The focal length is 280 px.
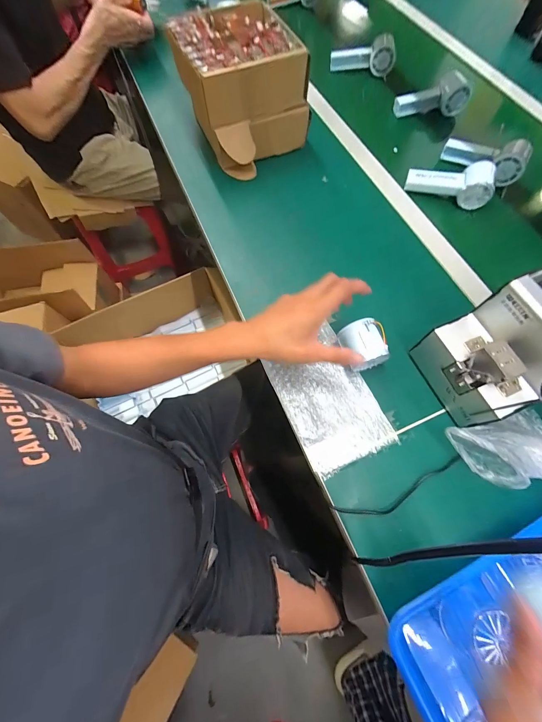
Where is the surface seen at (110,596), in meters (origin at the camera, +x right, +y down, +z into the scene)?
(-0.127, 0.187, 0.226)

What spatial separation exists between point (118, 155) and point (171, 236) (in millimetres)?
483

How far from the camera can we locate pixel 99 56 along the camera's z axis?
0.65m

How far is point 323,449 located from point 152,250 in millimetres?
1292

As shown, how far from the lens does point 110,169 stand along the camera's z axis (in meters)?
0.85

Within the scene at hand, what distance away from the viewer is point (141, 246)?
1291 mm

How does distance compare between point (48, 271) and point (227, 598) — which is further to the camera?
point (48, 271)

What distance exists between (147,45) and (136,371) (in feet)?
2.82

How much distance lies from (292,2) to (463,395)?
1.16 m

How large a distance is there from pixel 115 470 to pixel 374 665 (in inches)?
38.99

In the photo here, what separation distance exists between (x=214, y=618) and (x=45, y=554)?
40.9 centimetres

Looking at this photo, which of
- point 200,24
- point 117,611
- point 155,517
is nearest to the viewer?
point 117,611

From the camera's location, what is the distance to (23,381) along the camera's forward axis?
0.26 metres

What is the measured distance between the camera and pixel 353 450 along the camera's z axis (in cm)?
37.7

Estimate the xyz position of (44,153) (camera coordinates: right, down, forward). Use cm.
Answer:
(-66.2, -60.7, 82.9)

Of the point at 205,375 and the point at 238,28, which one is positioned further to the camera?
the point at 205,375

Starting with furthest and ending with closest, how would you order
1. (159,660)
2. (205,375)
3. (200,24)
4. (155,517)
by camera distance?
(205,375), (159,660), (200,24), (155,517)

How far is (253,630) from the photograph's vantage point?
1.603 ft

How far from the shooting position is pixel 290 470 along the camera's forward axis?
38.95 inches

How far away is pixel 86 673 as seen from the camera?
0.19 m

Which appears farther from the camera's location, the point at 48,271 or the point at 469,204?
the point at 48,271

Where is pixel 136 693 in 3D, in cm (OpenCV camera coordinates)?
(-26.3, 65.3, 55.8)

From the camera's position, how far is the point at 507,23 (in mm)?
972
